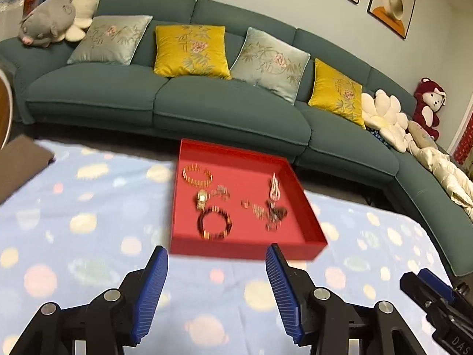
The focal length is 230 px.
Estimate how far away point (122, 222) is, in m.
0.33
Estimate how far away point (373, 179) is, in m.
1.09
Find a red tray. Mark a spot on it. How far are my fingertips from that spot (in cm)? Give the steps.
Where the fingertips would meet: at (217, 253), depth: about 13.1 cm
Red tray: at (244, 172), depth: about 50.6 cm
Forward = object depth - fingertip depth = 50.6 - 13.1 = 37.5 cm
Right of the fingertips: about 5.9 cm
Down from the fingertips: about -8.4 cm
Total distance = sqrt(forward^2 + right^2 + down^2) = sqrt(37.5^2 + 5.9^2 + (-8.4)^2) = 38.9 cm
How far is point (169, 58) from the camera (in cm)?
103.9
